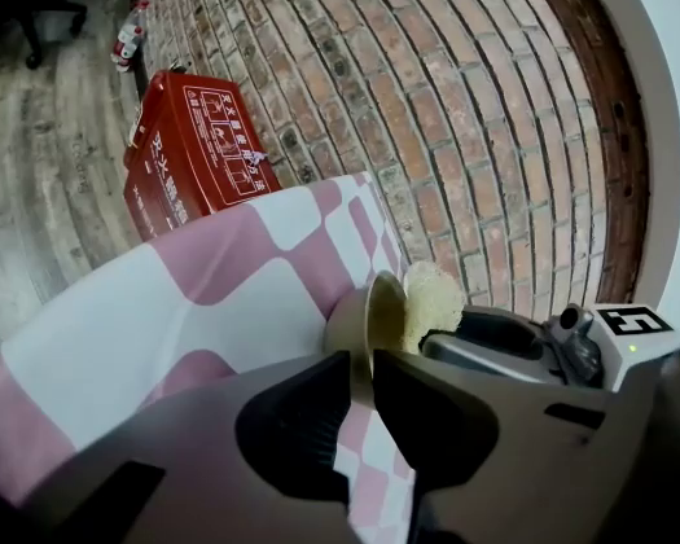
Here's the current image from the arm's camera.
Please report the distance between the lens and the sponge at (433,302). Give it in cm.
11.9

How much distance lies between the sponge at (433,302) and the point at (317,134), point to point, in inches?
17.0

